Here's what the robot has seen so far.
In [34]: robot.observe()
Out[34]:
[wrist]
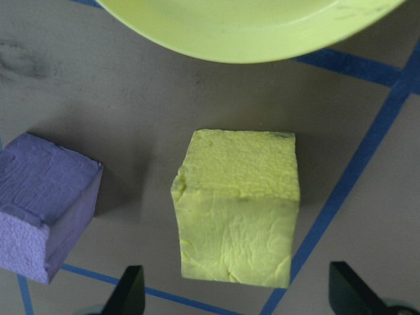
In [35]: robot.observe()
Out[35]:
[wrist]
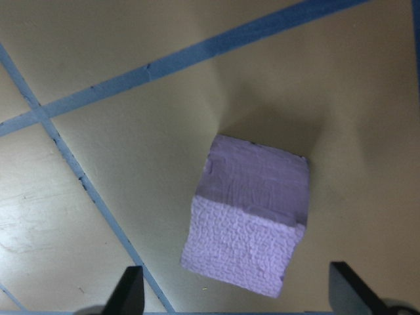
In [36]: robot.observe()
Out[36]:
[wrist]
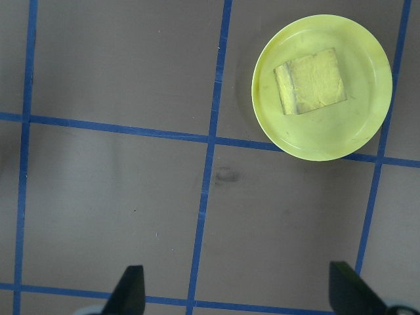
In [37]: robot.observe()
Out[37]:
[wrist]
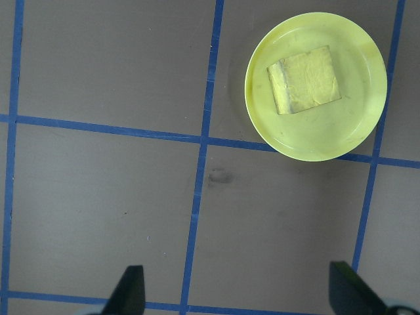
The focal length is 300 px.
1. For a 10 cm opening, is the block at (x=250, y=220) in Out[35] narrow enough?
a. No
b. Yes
b
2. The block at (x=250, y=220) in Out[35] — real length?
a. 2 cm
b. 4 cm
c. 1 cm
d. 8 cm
d
